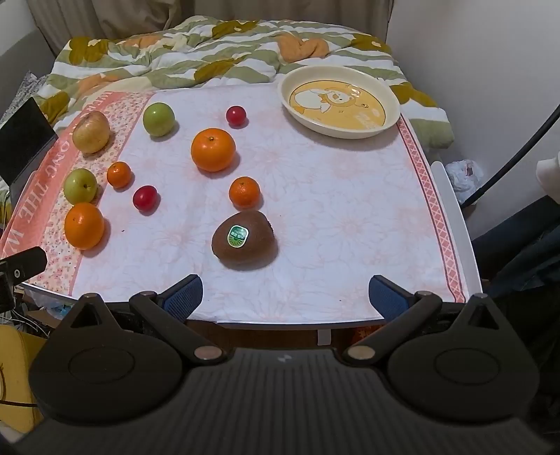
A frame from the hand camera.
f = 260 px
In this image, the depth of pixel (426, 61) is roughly 86.4 cm.
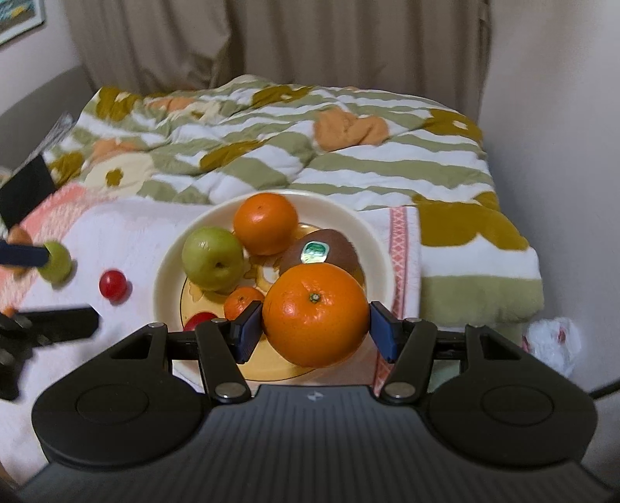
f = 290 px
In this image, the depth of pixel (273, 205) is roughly 24.9 cm.
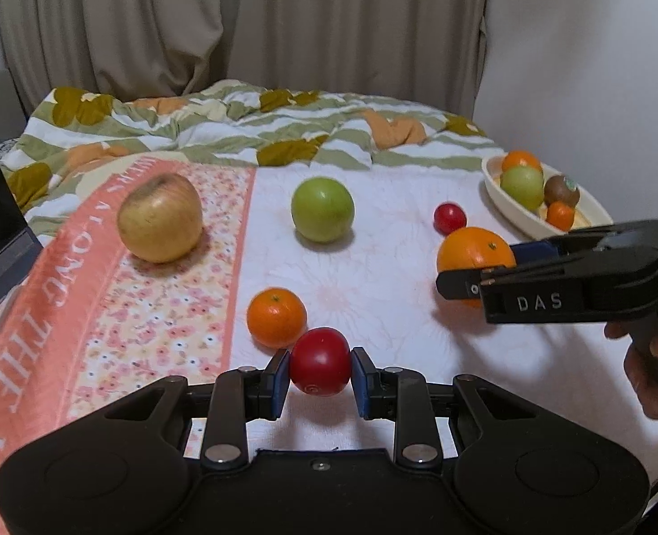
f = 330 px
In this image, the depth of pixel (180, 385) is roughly 9.3 cm.
